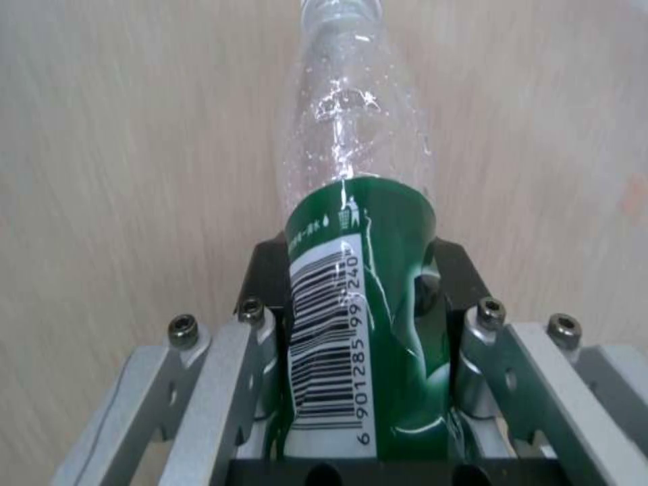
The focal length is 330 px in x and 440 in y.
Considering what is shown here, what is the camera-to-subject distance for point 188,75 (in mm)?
182

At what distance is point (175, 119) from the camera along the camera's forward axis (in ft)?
0.567

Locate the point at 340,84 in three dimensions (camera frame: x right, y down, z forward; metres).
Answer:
(0.005, -0.039, 0.108)

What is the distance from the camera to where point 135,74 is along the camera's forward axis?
177 mm

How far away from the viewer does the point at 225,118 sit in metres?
0.179

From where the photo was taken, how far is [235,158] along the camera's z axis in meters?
0.173

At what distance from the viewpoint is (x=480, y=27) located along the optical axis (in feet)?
0.762

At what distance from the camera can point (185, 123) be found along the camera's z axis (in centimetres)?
17.3

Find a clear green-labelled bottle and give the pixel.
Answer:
[354,283]

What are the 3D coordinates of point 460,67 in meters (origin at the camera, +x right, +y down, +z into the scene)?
(0.096, -0.093, 0.231)

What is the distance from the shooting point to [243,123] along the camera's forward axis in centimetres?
18.0
